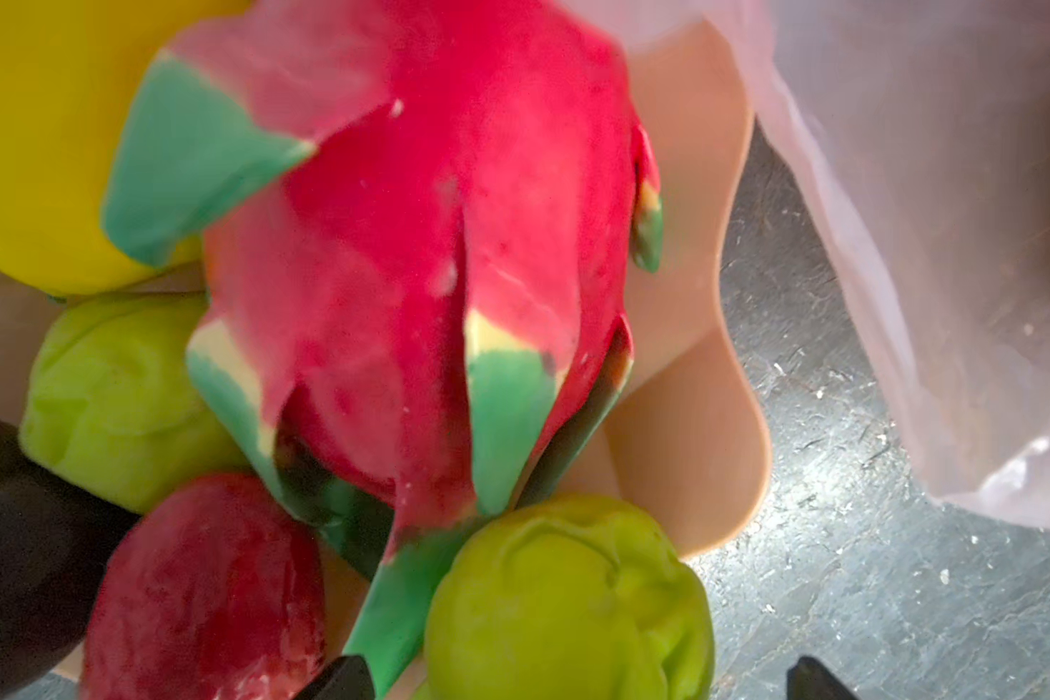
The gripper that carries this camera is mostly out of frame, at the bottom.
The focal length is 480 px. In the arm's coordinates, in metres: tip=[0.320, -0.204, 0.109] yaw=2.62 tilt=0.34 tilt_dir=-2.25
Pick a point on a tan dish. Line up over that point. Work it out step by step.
Tan dish: pixel (688, 415)
Going straight down, the gripper lands at: (569, 691)
Error right in the image ≈ 0.037 m
Error up in the image ≈ 0.044 m
Image right, in the arm's axes = (cos(yaw), sin(yaw)) = (cos(2.62), sin(2.62)) = (-0.867, 0.498)
Image up, in the arm's axes = (-sin(yaw), cos(yaw)) = (-0.498, -0.867)
Move = error right × image right + error up × image up = 0.037 × (-0.867, 0.498) + 0.044 × (-0.498, -0.867) = (-0.054, -0.020) m
Goal = tip + move = (0.320, -0.204) + (-0.054, -0.020) = (0.266, -0.224) m
Distance to move = √((-0.054)² + (-0.020)²) = 0.058 m
Lined up to begin with (within 0.02 m)? 0.058 ≥ 0.02, so no
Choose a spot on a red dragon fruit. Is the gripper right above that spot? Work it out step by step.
Red dragon fruit: pixel (413, 245)
Going straight down, the gripper lands at: (569, 691)
Error right in the image ≈ -0.025 m
Error up in the image ≈ 0.077 m
Image right, in the arm's axes = (cos(yaw), sin(yaw)) = (cos(2.62), sin(2.62)) = (-0.867, 0.498)
Image up, in the arm's axes = (-sin(yaw), cos(yaw)) = (-0.498, -0.867)
Move = error right × image right + error up × image up = -0.025 × (-0.867, 0.498) + 0.077 × (-0.498, -0.867) = (-0.017, -0.079) m
Goal = tip + move = (0.320, -0.204) + (-0.017, -0.079) = (0.303, -0.283) m
Distance to move = √((-0.017)² + (-0.079)²) = 0.081 m
Lined up (within 0.02 m)? 0.081 ≥ 0.02, so no
